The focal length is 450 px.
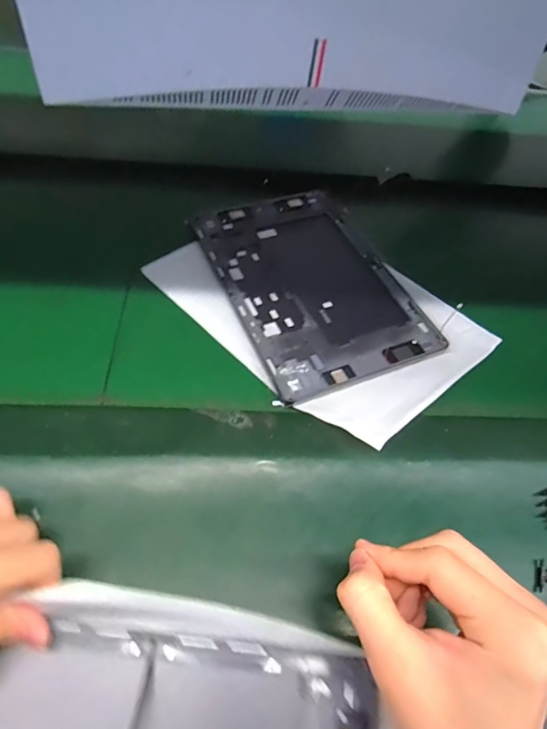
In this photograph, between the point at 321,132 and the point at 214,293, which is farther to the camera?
the point at 321,132

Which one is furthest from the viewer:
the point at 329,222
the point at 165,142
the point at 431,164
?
the point at 431,164

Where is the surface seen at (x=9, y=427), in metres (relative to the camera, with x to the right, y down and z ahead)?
(-0.192, 0.046, 0.326)

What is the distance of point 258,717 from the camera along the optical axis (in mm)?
246

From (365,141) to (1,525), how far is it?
31.25 inches

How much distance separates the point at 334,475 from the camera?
0.323 meters

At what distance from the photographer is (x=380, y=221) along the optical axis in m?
0.525

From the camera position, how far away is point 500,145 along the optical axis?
794mm

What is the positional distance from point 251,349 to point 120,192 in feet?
0.962

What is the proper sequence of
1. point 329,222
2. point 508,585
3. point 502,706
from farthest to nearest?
point 329,222 > point 508,585 > point 502,706

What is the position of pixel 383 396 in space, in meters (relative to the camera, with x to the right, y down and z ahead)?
(0.089, 0.025, 0.361)

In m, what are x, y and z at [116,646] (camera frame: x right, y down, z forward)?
(-0.091, 0.162, 0.258)

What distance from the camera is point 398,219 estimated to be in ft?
1.750

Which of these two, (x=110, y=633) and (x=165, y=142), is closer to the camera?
(x=110, y=633)

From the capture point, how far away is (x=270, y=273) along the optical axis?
0.451 metres

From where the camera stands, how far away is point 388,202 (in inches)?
21.03

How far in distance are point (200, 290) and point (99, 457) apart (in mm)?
182

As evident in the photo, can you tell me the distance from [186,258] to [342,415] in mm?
226

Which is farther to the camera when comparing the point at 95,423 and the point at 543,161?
the point at 543,161

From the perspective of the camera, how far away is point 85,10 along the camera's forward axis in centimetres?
37.0

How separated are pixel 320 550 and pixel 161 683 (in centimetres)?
11.9

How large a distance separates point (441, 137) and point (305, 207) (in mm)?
455

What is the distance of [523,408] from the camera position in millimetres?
375
